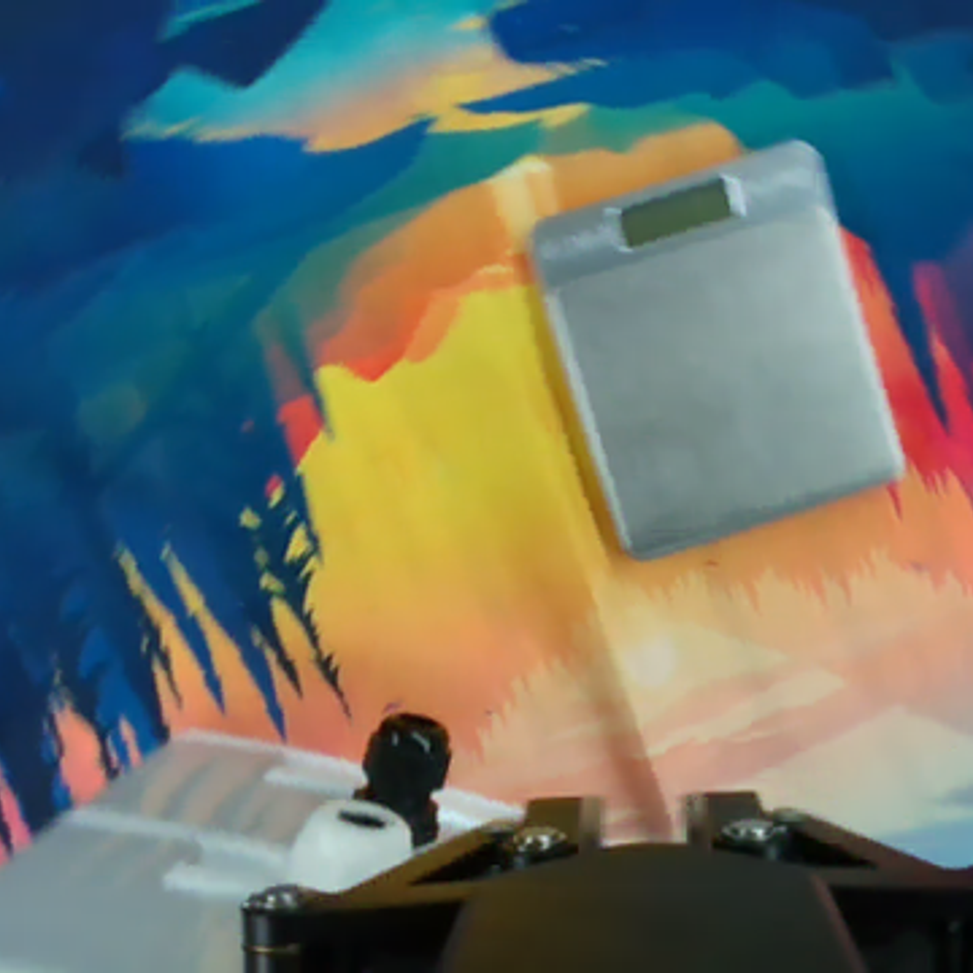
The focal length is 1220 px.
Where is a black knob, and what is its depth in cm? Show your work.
Position in the image: (409, 758)
Edge pixels: (362, 769), (444, 785)
Apparent size = sqrt((444 - 362)**2 + (785 - 769)**2) = 84 px
Real size ~ 2.6 cm
Depth = focal length * real size / apparent size = 1220 * 2.6 / 84 = 37.8 cm
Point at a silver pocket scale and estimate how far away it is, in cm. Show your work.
Position in the image: (717, 350)
Edge pixels: (669, 182), (761, 526)
Apparent size = sqrt((761 - 669)**2 + (526 - 182)**2) = 356 px
Real size ~ 12.9 cm
Depth = focal length * real size / apparent size = 1220 * 12.9 / 356 = 44.2 cm
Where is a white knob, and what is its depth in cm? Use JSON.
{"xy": [347, 839], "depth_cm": 28.3}
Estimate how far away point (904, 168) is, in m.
0.454
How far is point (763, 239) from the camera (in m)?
0.440
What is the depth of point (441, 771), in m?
0.378
